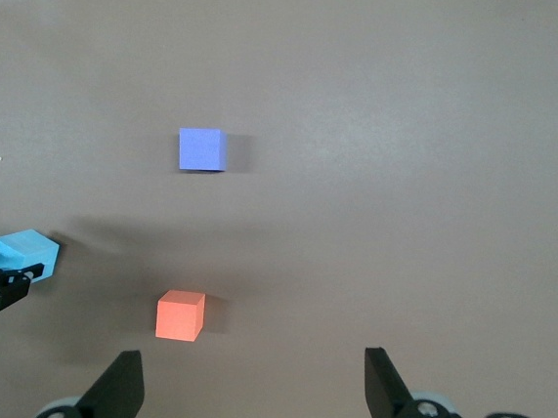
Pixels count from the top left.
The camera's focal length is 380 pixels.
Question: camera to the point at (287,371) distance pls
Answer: about 64.3cm

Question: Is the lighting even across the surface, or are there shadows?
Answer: Soft shadows, mostly on the left

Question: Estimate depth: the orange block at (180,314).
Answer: about 58.2cm

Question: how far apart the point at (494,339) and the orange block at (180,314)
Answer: about 51.8cm

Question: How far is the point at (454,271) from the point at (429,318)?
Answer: about 9.0cm

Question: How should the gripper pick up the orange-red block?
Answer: Grip it gently by opposite sides

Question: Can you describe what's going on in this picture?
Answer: A few colored objects sit on a plain grey-beige surface: a blue-violet block, an orange-red block and a light blue object at the left edge. Black gripper parts show along the bottom, and another dark piece reaches in at the left beside the light blue object.

